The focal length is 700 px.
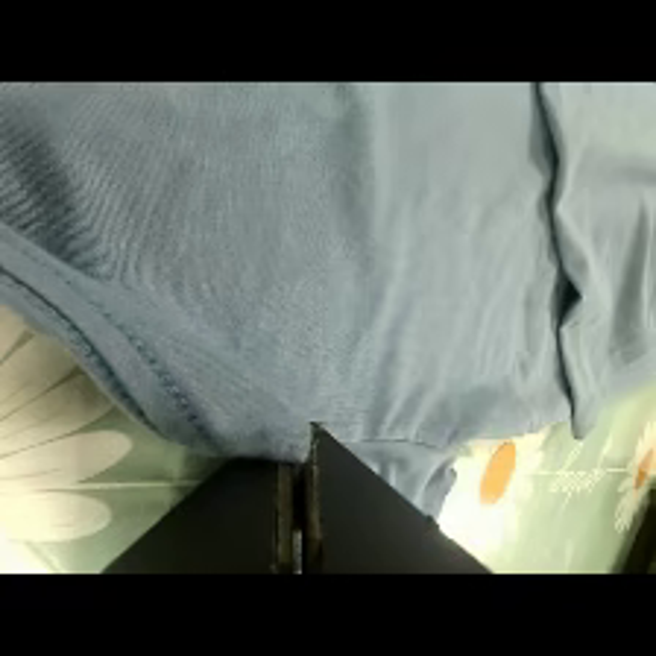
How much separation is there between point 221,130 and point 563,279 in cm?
23.9

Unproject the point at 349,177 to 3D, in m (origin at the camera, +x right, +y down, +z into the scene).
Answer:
(0.015, -0.054, 0.234)

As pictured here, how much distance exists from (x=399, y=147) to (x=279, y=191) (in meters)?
0.060

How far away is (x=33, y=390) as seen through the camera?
172 millimetres

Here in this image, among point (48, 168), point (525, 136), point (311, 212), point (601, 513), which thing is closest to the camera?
point (48, 168)

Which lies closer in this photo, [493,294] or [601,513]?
[493,294]

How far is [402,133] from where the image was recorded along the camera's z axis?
0.821ft

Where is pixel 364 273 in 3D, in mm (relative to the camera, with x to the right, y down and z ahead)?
(21, -24, 253)

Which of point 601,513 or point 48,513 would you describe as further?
point 601,513

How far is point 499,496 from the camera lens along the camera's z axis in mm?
401

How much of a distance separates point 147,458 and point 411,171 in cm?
14.0

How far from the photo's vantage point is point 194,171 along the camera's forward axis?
0.628 feet

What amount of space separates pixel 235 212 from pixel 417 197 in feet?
0.294

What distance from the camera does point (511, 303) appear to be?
337mm

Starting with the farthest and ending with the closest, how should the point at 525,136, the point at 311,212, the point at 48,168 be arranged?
the point at 525,136 → the point at 311,212 → the point at 48,168

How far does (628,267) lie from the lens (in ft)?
1.373

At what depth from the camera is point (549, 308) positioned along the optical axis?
36.6 centimetres

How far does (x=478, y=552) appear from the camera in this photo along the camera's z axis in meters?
0.399

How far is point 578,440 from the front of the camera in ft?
1.545

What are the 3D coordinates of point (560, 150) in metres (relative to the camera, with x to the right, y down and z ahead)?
(0.121, -0.090, 0.334)

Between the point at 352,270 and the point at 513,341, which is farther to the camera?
the point at 513,341

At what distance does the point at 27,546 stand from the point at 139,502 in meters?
0.034
